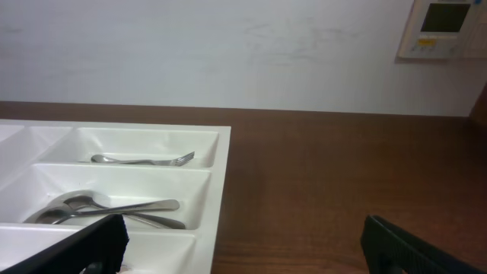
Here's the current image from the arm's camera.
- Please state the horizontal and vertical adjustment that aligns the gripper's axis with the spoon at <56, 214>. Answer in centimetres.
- Left by 22.8 cm, down by 14.1 cm.
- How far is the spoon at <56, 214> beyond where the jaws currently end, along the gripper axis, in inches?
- 6.3 in.
